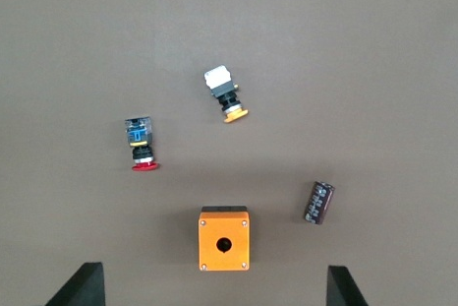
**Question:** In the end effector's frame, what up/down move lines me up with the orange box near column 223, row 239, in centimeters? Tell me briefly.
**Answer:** Go 13.5 centimetres down.

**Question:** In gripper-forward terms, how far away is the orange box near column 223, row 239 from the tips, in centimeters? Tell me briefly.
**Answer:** About 37.8 centimetres.

